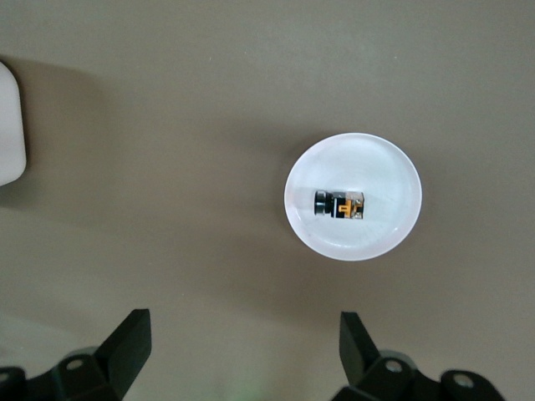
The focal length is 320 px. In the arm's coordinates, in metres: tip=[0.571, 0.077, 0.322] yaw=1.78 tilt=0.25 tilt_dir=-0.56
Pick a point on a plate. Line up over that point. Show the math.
Plate: pixel (364, 163)
Going straight down, the gripper lands at: (297, 180)
Gap right in the picture ≈ 0.090 m
Gap up in the picture ≈ 0.026 m
Picture right, in the arm's axes = (cos(yaw), sin(yaw)) = (cos(1.78), sin(1.78)) = (-0.208, 0.978)
Picture up, in the arm's axes = (-sin(yaw), cos(yaw)) = (-0.978, -0.208)
Move = gap right × picture right + gap up × picture up = 0.090 × (-0.208, 0.978) + 0.026 × (-0.978, -0.208) = (-0.044, 0.083) m
Target = tip + move = (0.571, 0.077) + (-0.044, 0.083) = (0.527, 0.160) m
Length of the move = √((-0.044)² + 0.083²) = 0.094 m
Lined up to begin with (within 0.02 m)? 0.094 ≥ 0.02, so no
